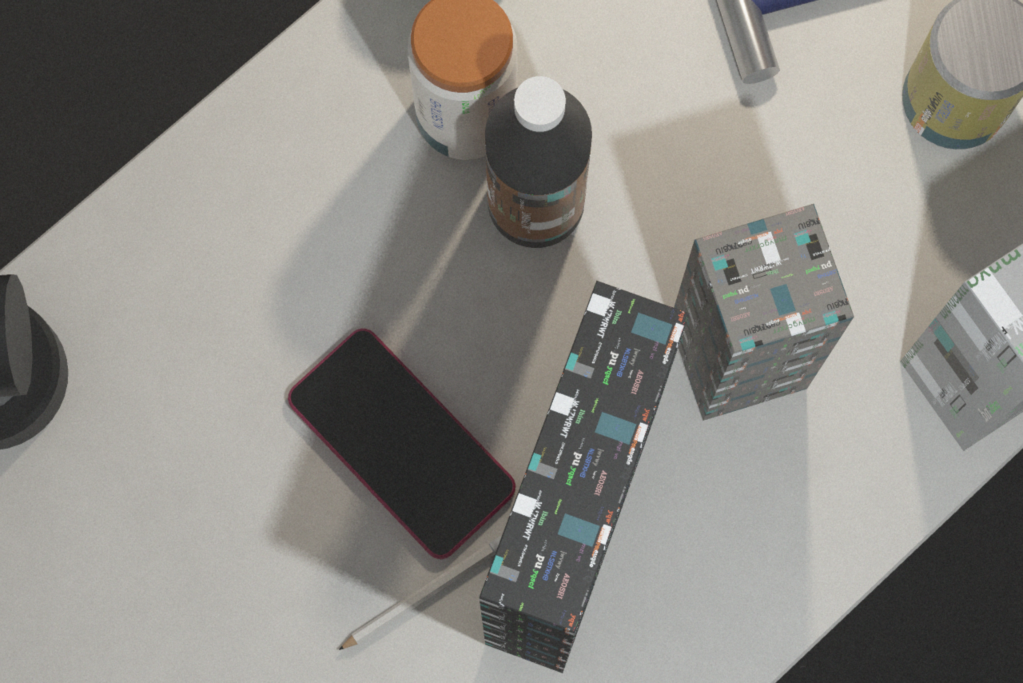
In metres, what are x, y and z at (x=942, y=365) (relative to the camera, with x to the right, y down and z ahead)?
(0.272, 0.015, 1.362)

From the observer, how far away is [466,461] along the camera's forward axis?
1.419 meters

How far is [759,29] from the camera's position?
1470 millimetres

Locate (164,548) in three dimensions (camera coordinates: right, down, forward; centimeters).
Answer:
(-22.8, 13.5, 141.5)

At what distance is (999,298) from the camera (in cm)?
123.3

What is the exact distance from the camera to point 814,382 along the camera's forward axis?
144.0 cm

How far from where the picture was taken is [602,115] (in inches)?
58.34

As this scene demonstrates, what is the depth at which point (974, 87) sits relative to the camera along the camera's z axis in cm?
137.0

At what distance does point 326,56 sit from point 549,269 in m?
0.216

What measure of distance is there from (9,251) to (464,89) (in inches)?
45.13

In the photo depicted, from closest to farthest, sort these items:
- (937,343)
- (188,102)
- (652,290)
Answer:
(937,343) < (652,290) < (188,102)

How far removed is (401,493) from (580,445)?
294 mm

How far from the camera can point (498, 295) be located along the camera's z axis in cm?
145.3

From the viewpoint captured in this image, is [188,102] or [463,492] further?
[188,102]

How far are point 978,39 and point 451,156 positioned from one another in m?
0.356

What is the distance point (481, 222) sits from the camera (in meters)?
1.465

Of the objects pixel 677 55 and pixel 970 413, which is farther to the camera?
pixel 677 55

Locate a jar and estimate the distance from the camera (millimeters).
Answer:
(460, 72), 1334 millimeters
